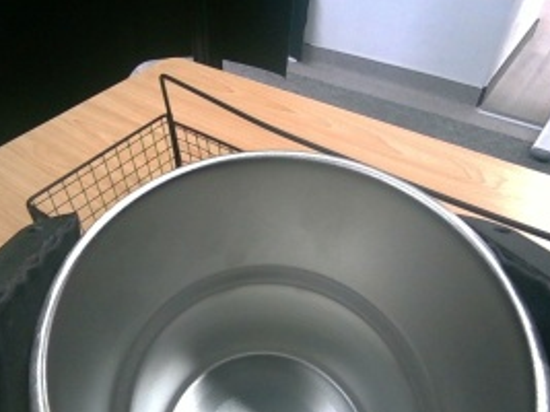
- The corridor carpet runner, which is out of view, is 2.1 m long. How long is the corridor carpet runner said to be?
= The corridor carpet runner is said to be 2.1 m long.
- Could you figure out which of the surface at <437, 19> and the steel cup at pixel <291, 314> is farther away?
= surface at <437, 19>
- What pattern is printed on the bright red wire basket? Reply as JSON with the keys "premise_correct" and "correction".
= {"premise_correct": false, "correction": "The wire basket is black, not red, and has an open grid mesh with no printed pattern."}
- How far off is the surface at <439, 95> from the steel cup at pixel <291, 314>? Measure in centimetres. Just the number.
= 204.7
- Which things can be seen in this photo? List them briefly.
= Metal container, black wire basket, wooden tabletop, grey floor, pale wall
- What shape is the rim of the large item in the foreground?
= Round
